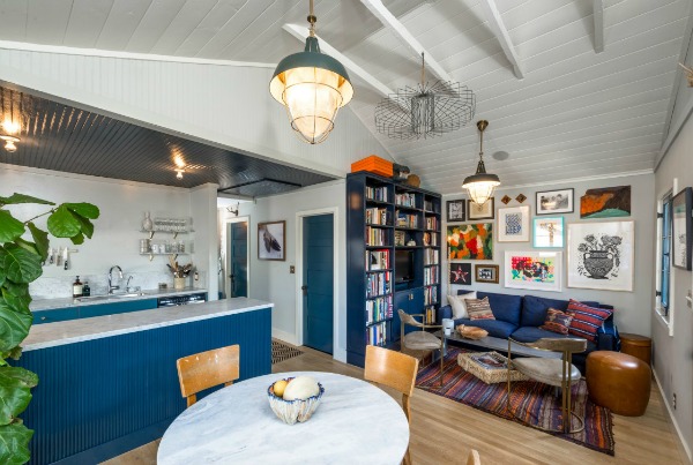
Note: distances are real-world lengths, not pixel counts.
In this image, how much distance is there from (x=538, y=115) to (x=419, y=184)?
181 centimetres

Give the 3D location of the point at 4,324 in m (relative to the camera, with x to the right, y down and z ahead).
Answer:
(-1.37, 0.37, 1.31)

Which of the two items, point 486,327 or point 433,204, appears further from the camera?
point 433,204

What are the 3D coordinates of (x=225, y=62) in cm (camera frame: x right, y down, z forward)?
(-102, -143, 275)

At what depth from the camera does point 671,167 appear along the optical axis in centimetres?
291

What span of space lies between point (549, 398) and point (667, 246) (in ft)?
6.08

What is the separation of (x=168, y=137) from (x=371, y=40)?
1960mm

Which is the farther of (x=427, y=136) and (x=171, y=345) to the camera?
(x=427, y=136)

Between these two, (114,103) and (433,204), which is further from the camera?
(433,204)

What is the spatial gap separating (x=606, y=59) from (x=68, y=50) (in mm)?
3961

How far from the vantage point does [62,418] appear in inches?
81.4

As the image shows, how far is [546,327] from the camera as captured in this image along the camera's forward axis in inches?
157

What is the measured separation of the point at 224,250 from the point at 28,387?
5398mm

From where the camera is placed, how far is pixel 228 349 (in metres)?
2.00

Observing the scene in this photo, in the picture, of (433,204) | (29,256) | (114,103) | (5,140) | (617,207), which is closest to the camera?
(29,256)

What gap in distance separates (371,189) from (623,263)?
3147 millimetres

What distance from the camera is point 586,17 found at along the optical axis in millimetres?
2486

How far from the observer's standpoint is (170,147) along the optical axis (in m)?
2.97

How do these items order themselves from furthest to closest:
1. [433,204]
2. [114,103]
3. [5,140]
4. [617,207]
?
[433,204], [617,207], [5,140], [114,103]

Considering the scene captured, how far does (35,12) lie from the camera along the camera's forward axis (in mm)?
1562

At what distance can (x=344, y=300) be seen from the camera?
163 inches

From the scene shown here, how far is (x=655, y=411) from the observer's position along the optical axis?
288 cm

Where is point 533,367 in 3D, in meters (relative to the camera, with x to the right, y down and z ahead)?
(1.63, 1.18, 2.85)
